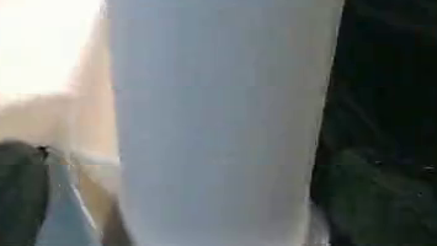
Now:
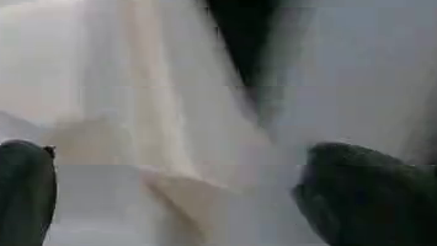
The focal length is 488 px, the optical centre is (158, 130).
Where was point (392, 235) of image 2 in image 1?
on the gripper
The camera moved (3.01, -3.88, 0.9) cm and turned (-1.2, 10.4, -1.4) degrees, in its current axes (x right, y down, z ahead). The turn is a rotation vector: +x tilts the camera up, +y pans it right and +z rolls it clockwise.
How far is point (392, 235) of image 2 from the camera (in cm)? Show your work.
In image 1: it moves with the camera, so can't triangulate
Estimated depth: about 8.1 cm
